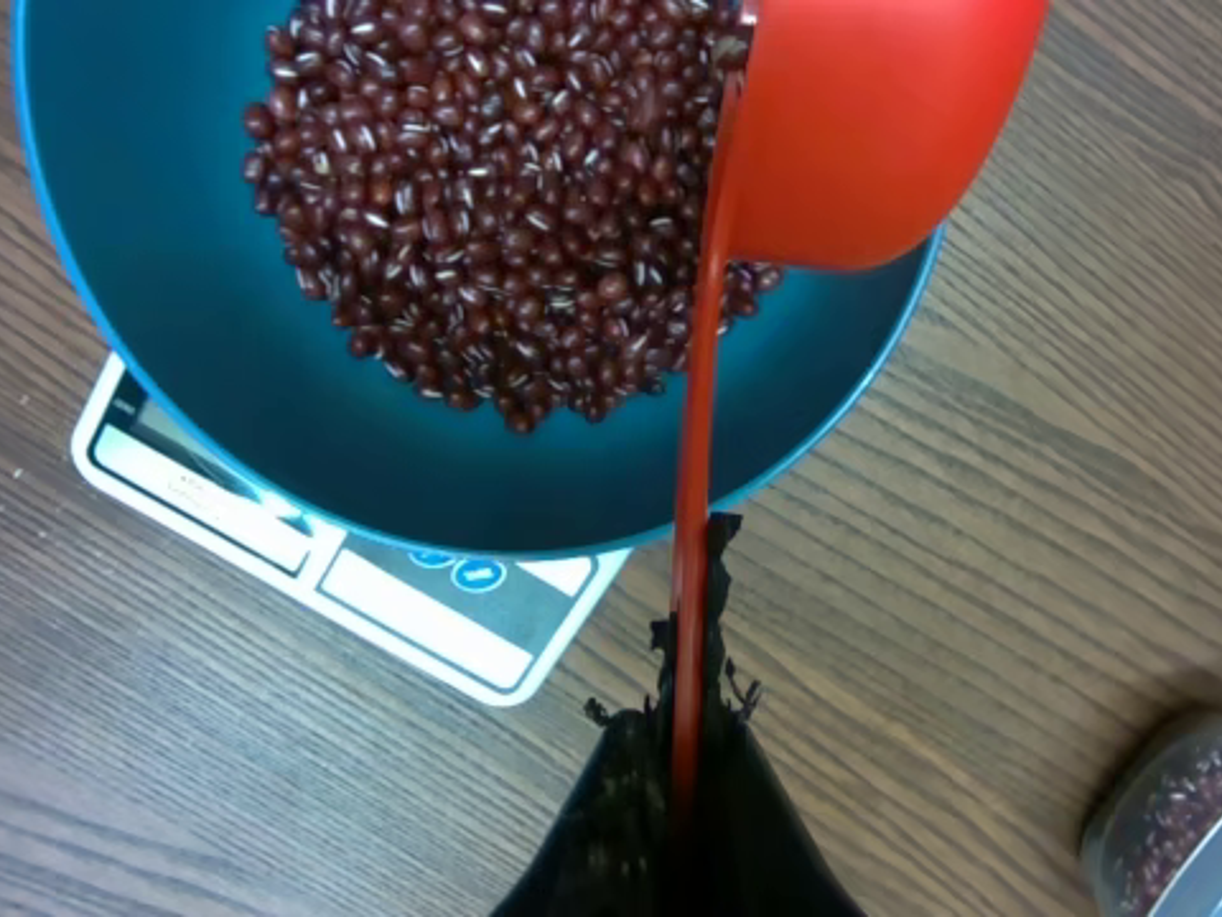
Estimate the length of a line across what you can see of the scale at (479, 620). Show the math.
Real size ≈ 15.4 cm
Opposite edges: (72, 442), (574, 634)
Size in pixels = sqrt((574 - 72)^2 + (634 - 442)^2) = 537 px
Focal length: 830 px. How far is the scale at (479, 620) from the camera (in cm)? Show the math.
Depth = focal length * real size / size in pixels = 830 * 15.4 / 537 = 23.8 cm
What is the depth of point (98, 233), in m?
0.150
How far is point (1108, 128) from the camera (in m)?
0.259
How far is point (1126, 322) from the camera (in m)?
0.269
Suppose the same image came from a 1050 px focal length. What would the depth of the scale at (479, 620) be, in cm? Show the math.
Depth = focal length * real size / size in pixels = 1050 * 15.4 / 537 = 30.1 cm
